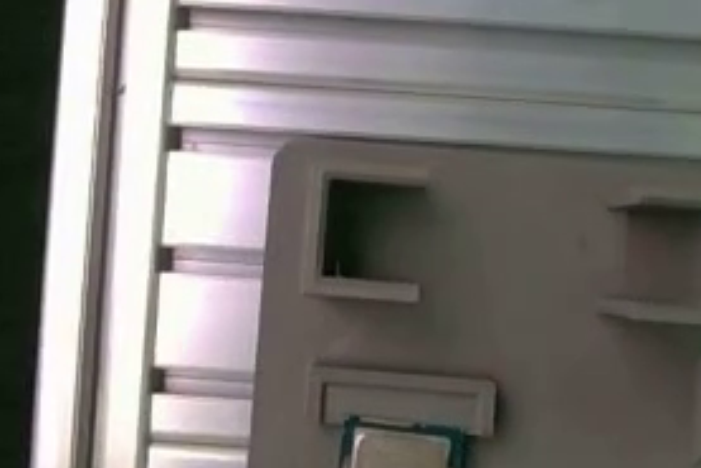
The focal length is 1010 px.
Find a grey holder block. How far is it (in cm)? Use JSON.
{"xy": [436, 400], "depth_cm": 31.2}
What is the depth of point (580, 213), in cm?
32.4
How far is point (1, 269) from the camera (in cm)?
118.9
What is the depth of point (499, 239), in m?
0.32
